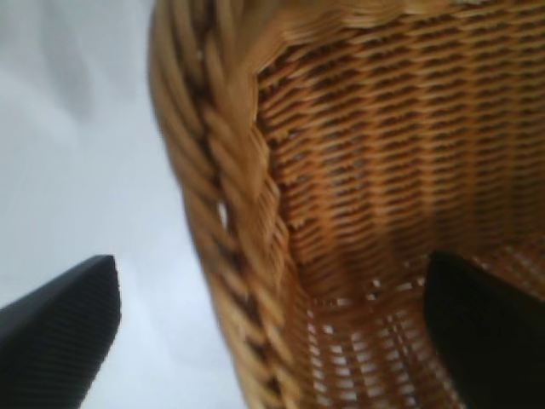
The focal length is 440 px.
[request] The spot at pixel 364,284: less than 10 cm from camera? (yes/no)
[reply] no
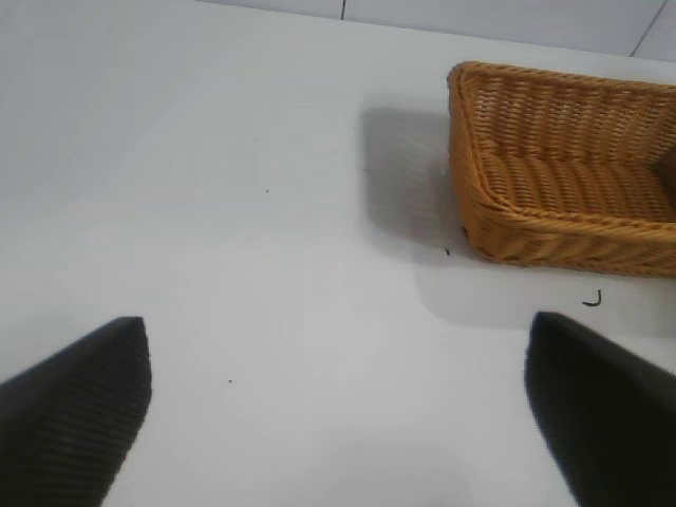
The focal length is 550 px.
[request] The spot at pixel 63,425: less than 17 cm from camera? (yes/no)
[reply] yes
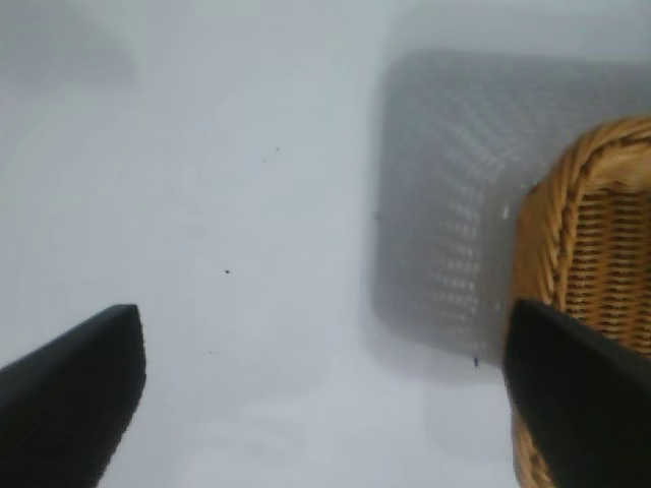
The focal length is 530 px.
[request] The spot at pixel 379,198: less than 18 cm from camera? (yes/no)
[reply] no
